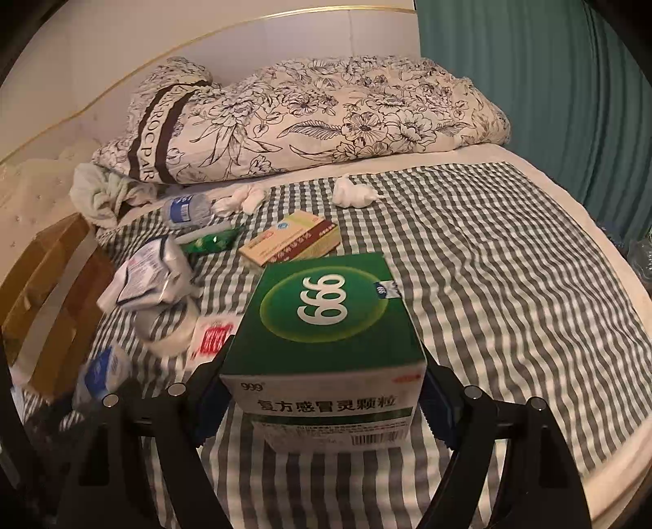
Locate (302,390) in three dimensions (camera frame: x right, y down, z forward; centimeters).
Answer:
(-0.8, 4.1, 8.1)

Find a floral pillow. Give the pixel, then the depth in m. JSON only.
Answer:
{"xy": [318, 118], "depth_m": 0.463}

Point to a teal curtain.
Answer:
[549,81]

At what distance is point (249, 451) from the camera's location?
0.495 feet

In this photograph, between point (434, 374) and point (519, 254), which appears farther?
point (519, 254)

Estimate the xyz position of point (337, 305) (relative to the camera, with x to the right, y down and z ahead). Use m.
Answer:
(0.005, 0.014, 0.111)

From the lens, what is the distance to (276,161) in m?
0.487

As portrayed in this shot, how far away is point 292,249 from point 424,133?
0.458 metres

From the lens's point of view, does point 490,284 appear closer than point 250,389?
No

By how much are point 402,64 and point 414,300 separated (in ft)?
2.571

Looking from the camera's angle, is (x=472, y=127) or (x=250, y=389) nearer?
(x=250, y=389)

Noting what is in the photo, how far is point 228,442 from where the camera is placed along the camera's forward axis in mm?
157

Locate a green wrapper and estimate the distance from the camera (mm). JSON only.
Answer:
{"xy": [212, 241], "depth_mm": 334}

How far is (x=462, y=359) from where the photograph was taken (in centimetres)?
18.3

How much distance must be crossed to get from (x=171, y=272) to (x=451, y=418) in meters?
0.273

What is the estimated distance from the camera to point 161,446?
44 millimetres

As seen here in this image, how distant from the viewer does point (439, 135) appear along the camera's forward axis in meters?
0.498

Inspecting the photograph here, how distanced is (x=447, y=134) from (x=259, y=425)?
664 mm

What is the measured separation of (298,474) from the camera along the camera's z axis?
0.137 metres

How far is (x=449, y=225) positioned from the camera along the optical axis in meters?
0.315
